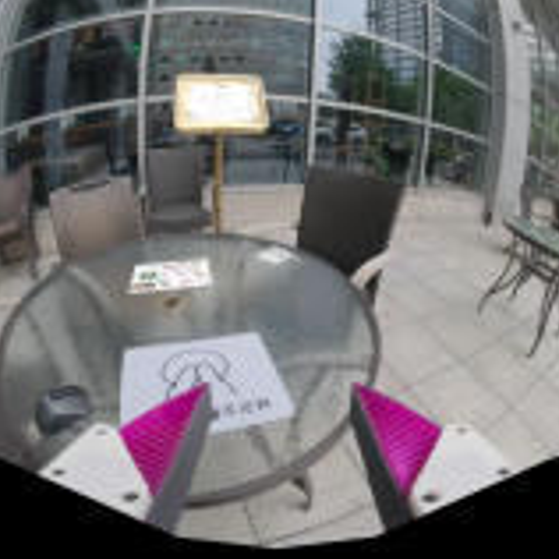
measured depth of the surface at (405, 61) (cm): 297
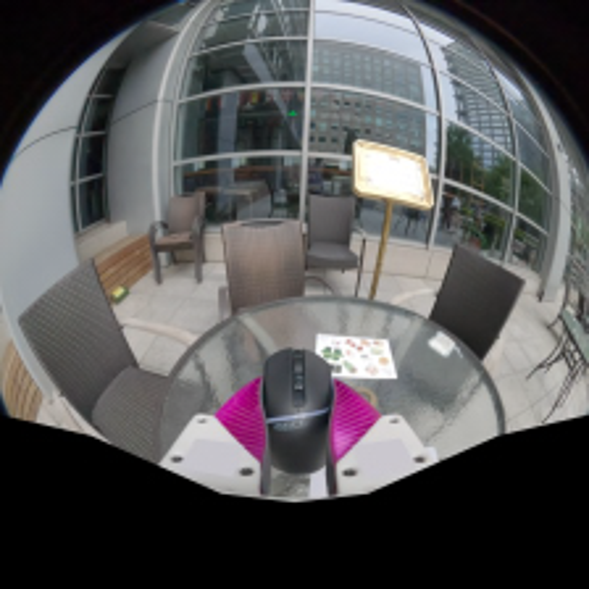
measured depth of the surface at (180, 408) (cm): 42
